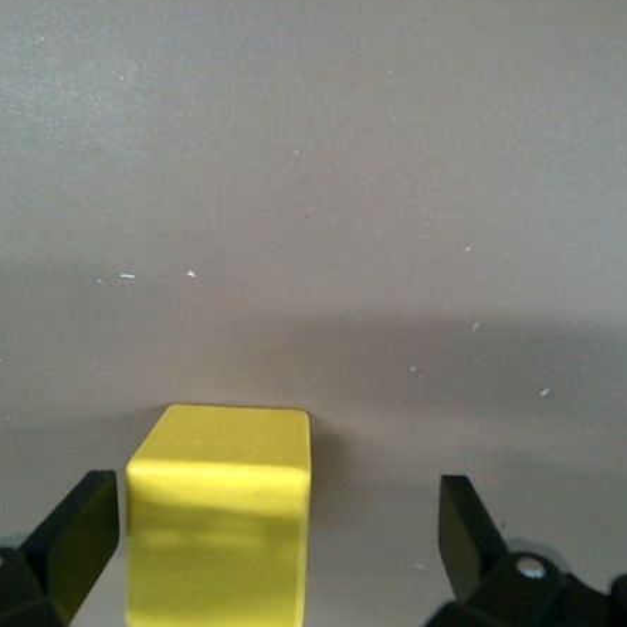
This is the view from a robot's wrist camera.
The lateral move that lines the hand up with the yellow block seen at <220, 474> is 16 mm left.
